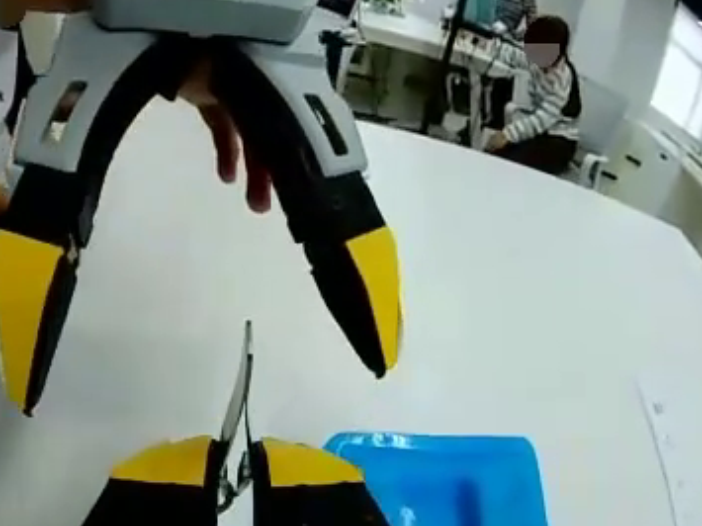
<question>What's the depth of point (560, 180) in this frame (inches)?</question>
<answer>Roughly 28.4 in</answer>
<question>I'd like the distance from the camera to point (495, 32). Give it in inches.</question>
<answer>Roughly 60.3 in</answer>
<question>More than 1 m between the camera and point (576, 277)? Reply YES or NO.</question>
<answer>NO</answer>
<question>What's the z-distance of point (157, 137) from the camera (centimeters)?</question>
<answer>Roughly 44.8 cm</answer>
